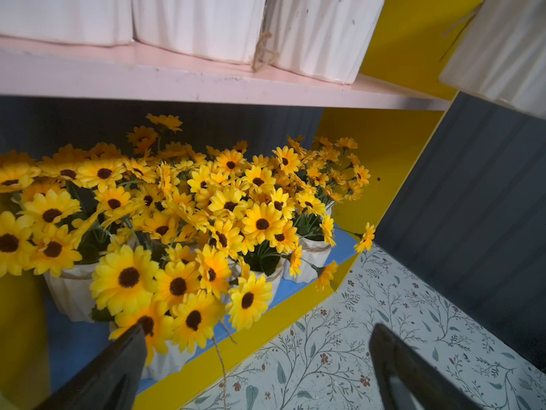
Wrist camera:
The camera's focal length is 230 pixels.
**If the hand keeps moving straight where it points, how far until the fingertips are level with the sunflower at x=2, y=232? Reply in plain English.**
Roughly 2.4 inches.

**Gripper-to-white ribbed pot at x=75, y=22 alignment offset, please. Reply in plain English.**
The offset is 2.7 inches left and 4.2 inches up.

**Estimate the left/right move needed to align the gripper with the sunflower at x=2, y=232. Reply in plain English.**
For the sunflower at x=2, y=232: 6.3 inches left.

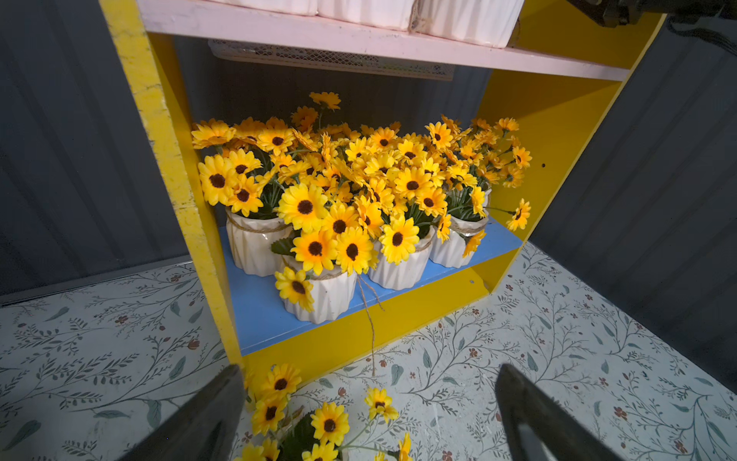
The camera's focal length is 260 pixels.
**If the hand keeps moving straight where it points, how far until the fingertips are level with the sunflower at x=331, y=426? Reply in plain English.**
Roughly 3.0 inches.

**Gripper-to-sunflower at x=331, y=426 alignment offset, please. Reply in plain English.**
The offset is 1.4 inches left and 6.8 inches down.

**Estimate the left/right move needed to align the gripper with the white ribbed pot at x=446, y=253. Reply in plain English.**
For the white ribbed pot at x=446, y=253: 4.6 inches right.

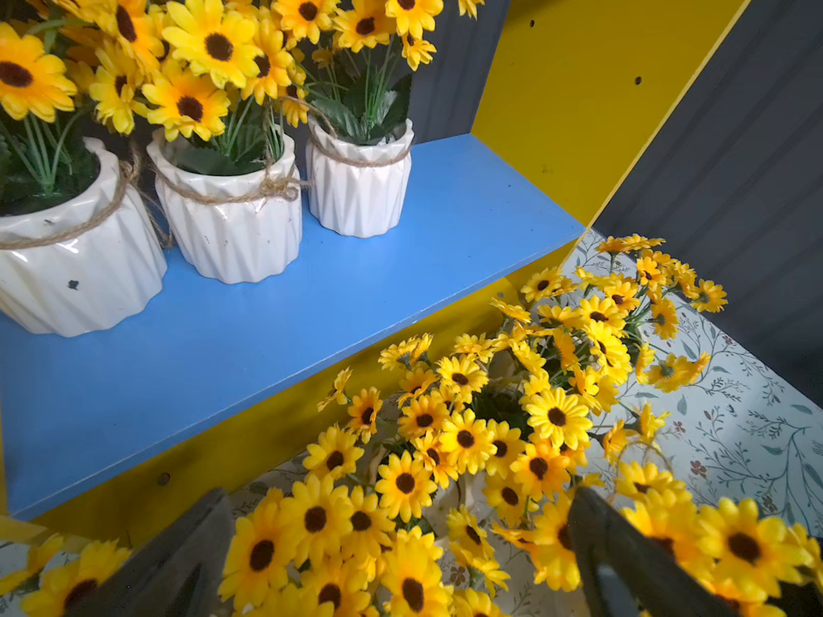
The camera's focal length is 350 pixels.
**If the hand keeps moving straight where it points, how far until the fingertips are level with the neighbour pot at x=70, y=286? Reply in plain English.**
Roughly 4.4 inches.

**Gripper-to-bloom at x=19, y=75 alignment offset, please. Reply in plain English.**
The offset is 6.2 inches left and 4.1 inches up.

**Estimate the left/right move needed to align the gripper with the sunflower pot at x=355, y=196. Reply in plain English.**
For the sunflower pot at x=355, y=196: 1.3 inches left.

